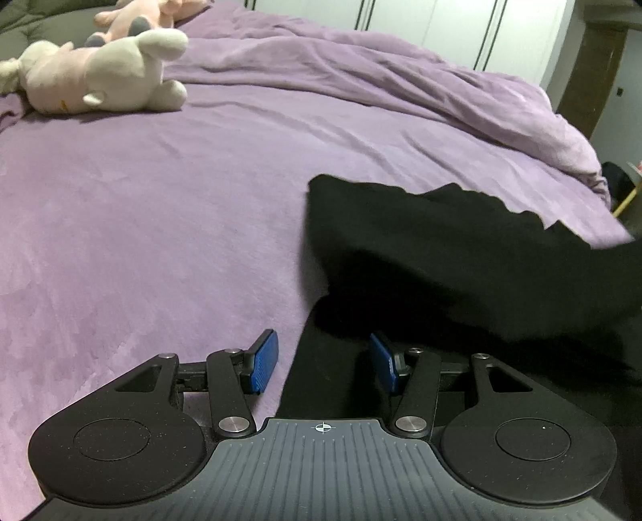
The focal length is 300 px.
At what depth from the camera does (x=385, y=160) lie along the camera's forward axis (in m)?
0.348

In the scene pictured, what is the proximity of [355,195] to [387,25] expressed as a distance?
184.1 cm

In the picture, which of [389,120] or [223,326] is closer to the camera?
[223,326]

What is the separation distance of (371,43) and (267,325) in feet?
2.669

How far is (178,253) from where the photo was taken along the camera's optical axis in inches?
7.38

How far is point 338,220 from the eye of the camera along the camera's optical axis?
0.627 feet

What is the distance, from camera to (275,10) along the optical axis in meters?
1.406

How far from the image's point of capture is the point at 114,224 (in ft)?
0.633

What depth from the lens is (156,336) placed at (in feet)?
0.464

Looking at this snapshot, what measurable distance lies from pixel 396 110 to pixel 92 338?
63.7 centimetres

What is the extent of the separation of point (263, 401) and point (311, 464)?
0.277ft

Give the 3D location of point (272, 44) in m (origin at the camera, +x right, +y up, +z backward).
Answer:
(-0.110, 0.490, -0.530)

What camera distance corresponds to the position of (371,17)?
1.346 meters

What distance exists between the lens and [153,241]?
19.0cm

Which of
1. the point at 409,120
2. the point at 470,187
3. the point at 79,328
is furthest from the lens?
the point at 409,120

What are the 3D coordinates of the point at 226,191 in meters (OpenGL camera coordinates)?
(-0.083, 0.064, -0.248)

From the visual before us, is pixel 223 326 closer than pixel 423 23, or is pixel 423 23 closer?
pixel 223 326

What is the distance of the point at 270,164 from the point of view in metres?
0.295

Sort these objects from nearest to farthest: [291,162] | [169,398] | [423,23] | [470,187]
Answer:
[169,398] → [291,162] → [470,187] → [423,23]

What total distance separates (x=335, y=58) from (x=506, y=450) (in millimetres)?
699

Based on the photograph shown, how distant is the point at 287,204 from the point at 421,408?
0.209m

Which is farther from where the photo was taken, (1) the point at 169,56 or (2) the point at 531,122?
(2) the point at 531,122

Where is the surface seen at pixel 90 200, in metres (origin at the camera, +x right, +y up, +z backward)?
(-0.209, 0.058, -0.206)
